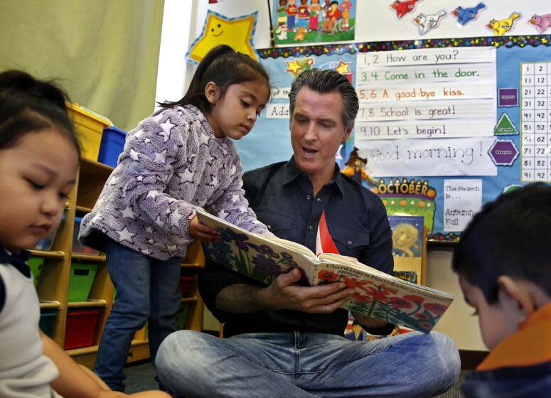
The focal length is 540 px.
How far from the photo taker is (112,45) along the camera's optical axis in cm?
250

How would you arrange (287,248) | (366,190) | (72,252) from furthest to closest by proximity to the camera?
1. (72,252)
2. (366,190)
3. (287,248)

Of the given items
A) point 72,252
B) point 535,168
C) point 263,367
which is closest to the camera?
point 263,367

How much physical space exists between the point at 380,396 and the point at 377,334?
0.21 m

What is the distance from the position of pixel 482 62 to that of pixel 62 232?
2.11 m

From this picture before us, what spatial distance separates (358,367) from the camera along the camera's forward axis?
46.3 inches

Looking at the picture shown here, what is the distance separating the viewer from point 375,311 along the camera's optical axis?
1.13 m

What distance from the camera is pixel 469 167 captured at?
8.59 feet

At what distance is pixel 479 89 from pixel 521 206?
2.28 m

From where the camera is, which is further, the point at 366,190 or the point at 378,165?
the point at 378,165

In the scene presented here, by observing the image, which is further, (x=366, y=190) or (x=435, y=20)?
(x=435, y=20)

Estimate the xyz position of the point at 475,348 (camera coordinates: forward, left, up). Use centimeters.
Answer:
(254, -95, -71)

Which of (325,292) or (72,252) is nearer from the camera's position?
(325,292)

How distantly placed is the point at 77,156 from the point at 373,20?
2454mm

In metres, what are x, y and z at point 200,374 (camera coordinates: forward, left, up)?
(1.10, 0.15, -0.36)

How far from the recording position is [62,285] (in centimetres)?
188

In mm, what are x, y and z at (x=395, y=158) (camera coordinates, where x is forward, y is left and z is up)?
(2717, -610, 204)

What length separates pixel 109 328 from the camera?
1411 mm

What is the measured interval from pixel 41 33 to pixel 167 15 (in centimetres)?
113

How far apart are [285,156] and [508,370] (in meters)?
2.40

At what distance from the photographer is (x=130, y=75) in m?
2.61

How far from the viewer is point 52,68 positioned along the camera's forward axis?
2113mm

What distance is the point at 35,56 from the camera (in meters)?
2.01
